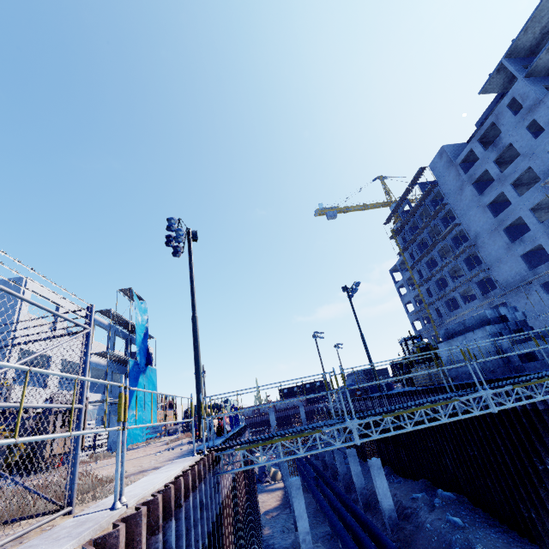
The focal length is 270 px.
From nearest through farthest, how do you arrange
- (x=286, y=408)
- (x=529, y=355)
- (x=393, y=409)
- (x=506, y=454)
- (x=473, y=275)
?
(x=393, y=409) → (x=529, y=355) → (x=506, y=454) → (x=473, y=275) → (x=286, y=408)

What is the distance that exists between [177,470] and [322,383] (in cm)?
7567

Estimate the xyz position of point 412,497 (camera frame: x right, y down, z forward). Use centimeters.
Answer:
(879, 1427, 1753)

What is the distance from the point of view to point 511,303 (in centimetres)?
3612

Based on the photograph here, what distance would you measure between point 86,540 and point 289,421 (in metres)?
71.5

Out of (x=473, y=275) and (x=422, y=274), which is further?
(x=422, y=274)

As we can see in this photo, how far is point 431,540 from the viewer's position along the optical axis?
532 inches

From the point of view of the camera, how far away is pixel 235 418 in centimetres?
2091

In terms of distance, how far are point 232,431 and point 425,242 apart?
175 ft

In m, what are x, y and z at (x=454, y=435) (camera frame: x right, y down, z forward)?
(10.19, 9.12, 15.57)

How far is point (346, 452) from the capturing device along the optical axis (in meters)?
22.7

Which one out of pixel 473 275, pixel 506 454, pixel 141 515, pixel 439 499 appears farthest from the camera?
pixel 473 275

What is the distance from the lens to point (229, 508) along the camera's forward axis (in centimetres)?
796

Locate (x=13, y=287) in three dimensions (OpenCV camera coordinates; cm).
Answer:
(-1737, 88, 1825)

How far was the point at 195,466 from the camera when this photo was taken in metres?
5.12

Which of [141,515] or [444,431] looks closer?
[141,515]

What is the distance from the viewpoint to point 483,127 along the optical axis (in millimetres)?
36250

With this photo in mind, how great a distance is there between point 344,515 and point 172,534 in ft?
62.1

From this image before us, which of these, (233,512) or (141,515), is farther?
(233,512)

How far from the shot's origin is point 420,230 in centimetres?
5003

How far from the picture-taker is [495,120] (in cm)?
3453

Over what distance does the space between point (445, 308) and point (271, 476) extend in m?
38.8

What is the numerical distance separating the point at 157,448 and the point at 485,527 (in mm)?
16823
